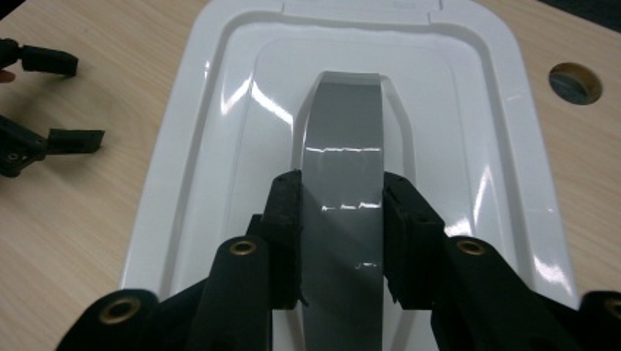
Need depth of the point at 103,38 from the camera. From where the picture was taken, the point at 103,38 is about 33.2 cm away.
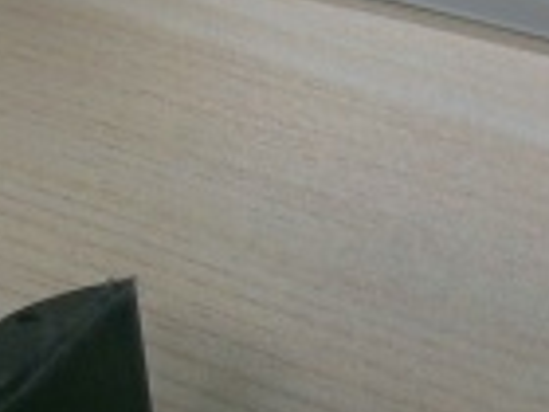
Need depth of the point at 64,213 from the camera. From where the picture was taken, the point at 64,213 is about 12.1 cm away.
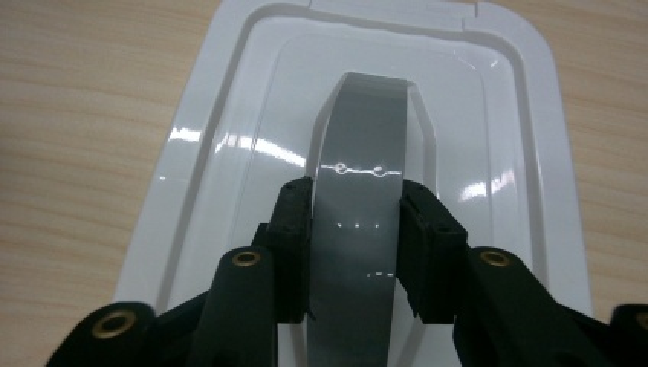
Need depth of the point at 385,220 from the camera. From where the picture was taken, the point at 385,220 is about 8.7 cm away.
